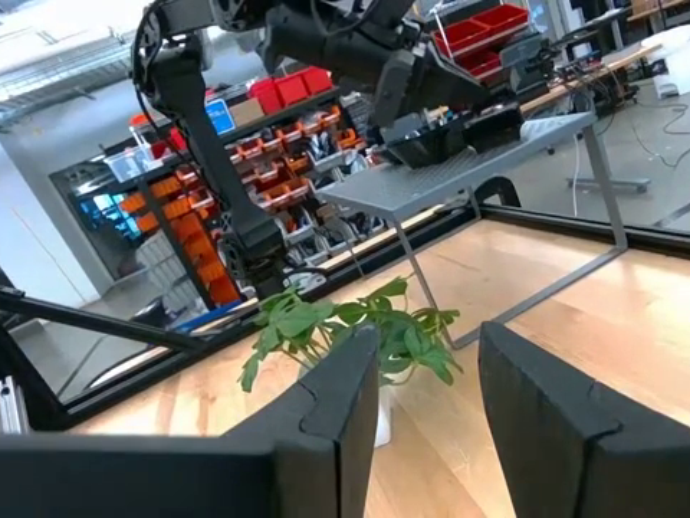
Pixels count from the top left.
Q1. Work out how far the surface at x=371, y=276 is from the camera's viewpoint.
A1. 737 mm

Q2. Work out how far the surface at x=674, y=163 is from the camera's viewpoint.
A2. 2734 mm

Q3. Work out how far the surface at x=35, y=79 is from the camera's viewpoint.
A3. 4133 mm

